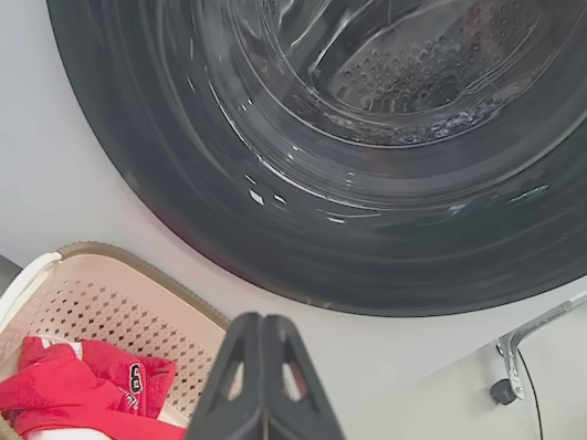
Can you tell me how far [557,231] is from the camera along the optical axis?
0.392 m

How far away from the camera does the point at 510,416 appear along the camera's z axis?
3.865 ft

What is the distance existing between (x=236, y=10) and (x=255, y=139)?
0.094 m

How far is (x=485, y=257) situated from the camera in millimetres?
409

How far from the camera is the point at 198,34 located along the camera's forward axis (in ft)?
1.249

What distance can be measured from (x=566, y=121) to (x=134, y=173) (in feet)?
1.013

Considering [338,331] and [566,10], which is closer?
[566,10]

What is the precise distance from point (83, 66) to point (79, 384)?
0.230 m

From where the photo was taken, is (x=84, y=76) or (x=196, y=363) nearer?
(x=84, y=76)

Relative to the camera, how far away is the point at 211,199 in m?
0.406

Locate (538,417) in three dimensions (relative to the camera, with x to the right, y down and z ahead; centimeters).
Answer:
(55.5, 45.0, 125.0)

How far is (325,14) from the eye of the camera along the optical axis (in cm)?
39.6

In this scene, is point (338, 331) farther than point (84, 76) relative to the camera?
Yes

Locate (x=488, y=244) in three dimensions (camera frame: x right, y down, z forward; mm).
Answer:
(142, 20, 407)

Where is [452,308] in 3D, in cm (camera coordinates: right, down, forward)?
(12.4, 7.1, 43.1)

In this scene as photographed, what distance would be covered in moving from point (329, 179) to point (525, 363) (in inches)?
47.39

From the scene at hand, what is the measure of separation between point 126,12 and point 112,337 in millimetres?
306

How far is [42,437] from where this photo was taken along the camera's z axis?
0.354 meters

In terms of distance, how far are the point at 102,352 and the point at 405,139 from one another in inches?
12.40

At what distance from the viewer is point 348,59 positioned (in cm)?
41.1

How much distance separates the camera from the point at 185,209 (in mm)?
410
